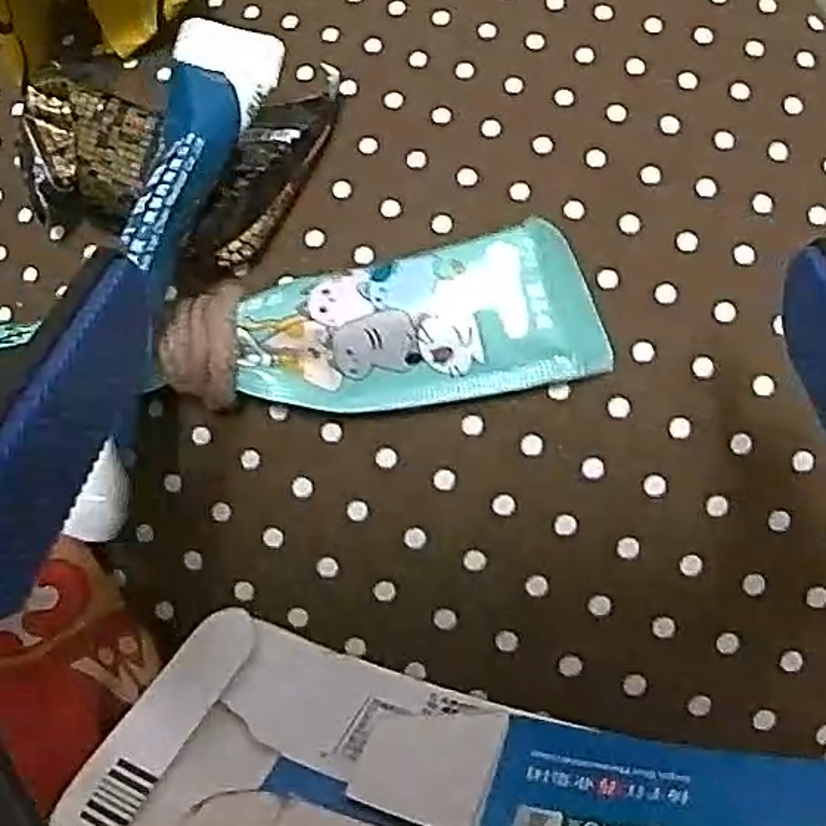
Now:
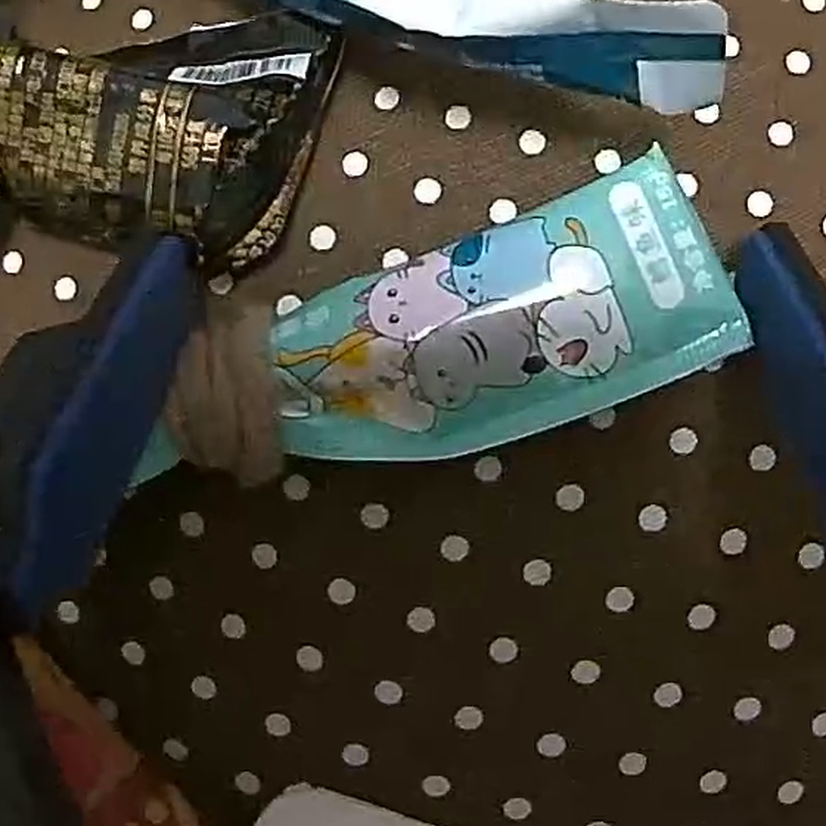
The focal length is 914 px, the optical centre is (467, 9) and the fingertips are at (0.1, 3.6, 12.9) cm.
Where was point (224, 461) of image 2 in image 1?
[194, 388]
